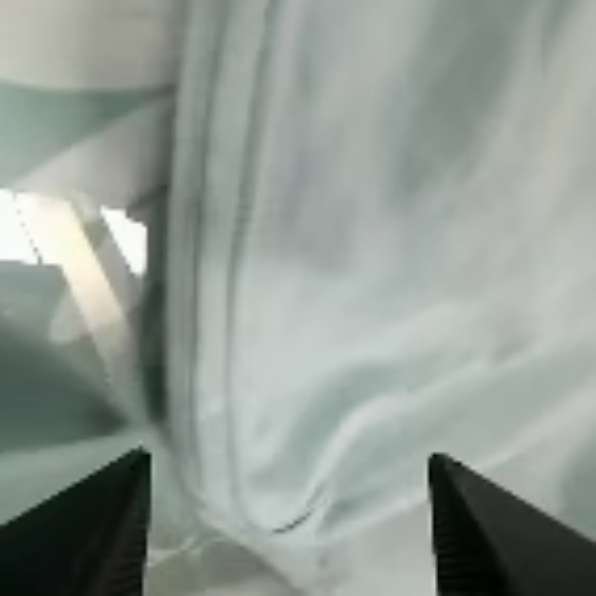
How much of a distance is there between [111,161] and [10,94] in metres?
0.019

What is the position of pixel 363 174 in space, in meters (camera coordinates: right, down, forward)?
(0.011, -0.021, 0.174)

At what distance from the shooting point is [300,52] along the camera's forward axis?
0.145 metres

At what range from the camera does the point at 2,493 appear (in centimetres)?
17.1

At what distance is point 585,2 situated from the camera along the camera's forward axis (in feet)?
0.586

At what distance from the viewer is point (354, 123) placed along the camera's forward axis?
6.44 inches

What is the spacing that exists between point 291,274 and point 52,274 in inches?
1.87

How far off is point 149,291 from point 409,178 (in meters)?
0.053

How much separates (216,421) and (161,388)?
1.8cm

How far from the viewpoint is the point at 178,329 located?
17.0 centimetres

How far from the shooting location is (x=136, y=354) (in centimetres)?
16.8

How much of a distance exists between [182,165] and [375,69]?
35mm

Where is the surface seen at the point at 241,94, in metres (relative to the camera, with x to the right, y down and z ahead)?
(-0.008, -0.029, 0.144)

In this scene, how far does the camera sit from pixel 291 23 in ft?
0.462

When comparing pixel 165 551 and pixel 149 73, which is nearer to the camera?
pixel 149 73

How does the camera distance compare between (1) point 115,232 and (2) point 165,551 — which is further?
(2) point 165,551

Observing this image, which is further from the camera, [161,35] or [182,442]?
[182,442]

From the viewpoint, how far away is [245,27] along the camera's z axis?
0.137 metres

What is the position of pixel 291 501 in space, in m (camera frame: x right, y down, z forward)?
(-0.001, 0.045, 0.222)

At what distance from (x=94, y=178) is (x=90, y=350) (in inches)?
1.32

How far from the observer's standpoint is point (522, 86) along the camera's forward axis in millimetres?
185
